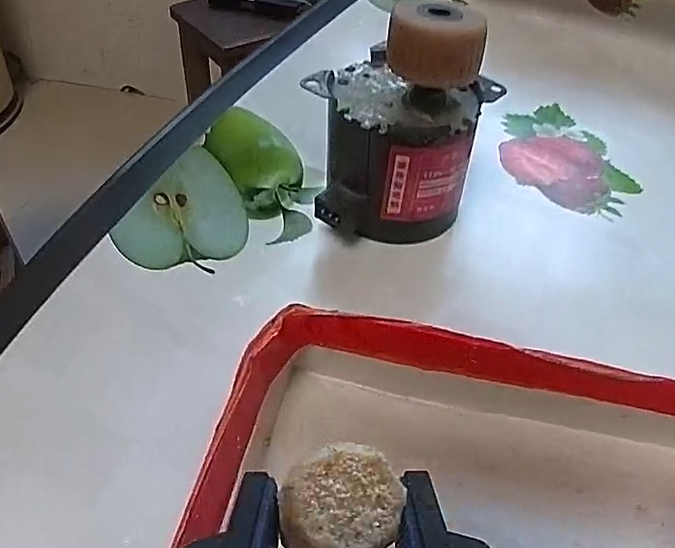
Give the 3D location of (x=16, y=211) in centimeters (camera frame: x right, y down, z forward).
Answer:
(-81.4, -17.6, 136.6)

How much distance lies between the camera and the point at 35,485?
151 mm

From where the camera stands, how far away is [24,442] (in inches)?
6.17

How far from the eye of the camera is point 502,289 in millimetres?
225

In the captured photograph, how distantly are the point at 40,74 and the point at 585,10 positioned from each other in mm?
1872

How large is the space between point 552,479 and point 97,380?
14.6 centimetres

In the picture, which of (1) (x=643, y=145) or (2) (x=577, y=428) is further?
(1) (x=643, y=145)

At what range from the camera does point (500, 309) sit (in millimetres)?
218

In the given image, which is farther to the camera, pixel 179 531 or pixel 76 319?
pixel 76 319

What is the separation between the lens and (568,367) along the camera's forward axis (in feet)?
0.543

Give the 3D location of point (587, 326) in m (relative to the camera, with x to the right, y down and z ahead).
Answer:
(0.095, 0.019, 0.213)

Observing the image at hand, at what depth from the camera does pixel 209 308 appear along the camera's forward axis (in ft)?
0.673

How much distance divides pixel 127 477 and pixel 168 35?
1.578 m

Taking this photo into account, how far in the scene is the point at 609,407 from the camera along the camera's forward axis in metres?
0.171

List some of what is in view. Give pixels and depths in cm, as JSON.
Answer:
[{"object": "red-rimmed tray", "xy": [519, 367], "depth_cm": 17.0}]

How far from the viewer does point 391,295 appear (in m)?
0.221

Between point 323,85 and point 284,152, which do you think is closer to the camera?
point 323,85

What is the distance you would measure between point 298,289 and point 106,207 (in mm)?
83
